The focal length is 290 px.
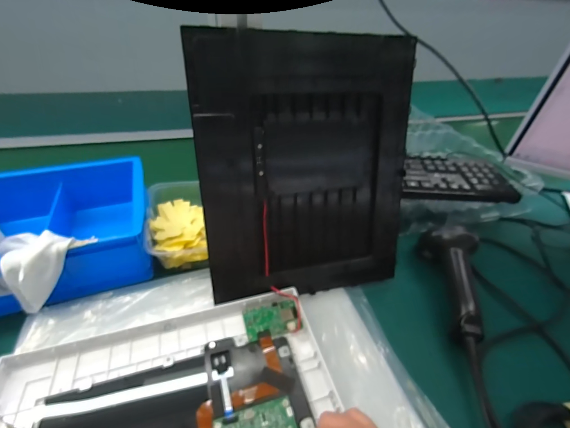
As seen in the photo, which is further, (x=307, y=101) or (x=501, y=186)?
(x=501, y=186)

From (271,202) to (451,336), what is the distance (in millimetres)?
254

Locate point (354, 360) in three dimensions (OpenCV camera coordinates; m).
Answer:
(0.075, 0.156, 0.315)

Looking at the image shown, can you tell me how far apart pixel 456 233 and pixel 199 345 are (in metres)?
0.35

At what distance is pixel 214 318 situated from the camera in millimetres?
342

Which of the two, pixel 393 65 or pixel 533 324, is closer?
pixel 393 65

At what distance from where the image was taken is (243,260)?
1.091 feet

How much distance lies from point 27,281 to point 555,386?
1.855 ft

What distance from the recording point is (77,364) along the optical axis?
11.62 inches

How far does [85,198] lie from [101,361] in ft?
1.02

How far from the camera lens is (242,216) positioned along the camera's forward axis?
0.32 meters

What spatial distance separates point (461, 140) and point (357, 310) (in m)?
0.50

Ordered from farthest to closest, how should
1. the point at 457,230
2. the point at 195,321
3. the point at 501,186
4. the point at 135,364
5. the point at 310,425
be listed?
the point at 501,186, the point at 457,230, the point at 195,321, the point at 135,364, the point at 310,425

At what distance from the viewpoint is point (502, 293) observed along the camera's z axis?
39.5cm

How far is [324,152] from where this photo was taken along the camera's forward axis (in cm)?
32.8

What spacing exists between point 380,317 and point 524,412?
0.16 metres

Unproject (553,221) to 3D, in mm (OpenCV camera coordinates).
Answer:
(475, 14, 521)

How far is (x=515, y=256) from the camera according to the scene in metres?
0.45

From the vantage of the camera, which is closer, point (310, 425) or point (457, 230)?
point (310, 425)

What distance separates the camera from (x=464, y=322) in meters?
0.33

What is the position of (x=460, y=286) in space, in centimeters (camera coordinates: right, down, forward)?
(21.5, 8.8, 36.0)

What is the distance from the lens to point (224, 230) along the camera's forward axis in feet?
1.04

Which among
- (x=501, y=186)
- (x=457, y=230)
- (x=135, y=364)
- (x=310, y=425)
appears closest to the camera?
(x=310, y=425)
